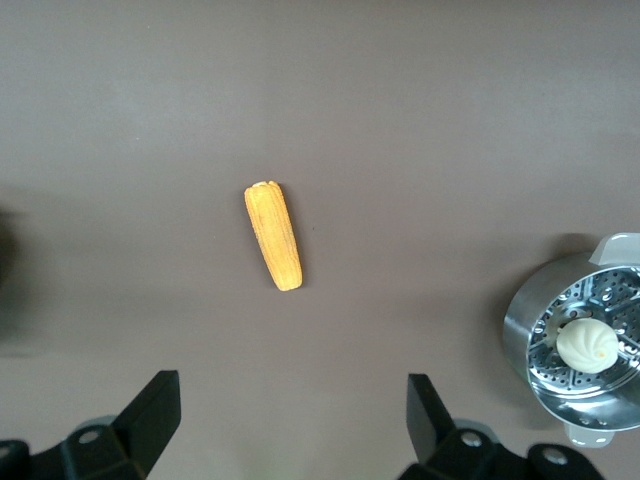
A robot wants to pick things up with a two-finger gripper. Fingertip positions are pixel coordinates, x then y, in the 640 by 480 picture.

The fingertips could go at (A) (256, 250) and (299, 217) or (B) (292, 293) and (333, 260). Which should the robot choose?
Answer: A

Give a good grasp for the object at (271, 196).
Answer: [[254, 241], [300, 229]]

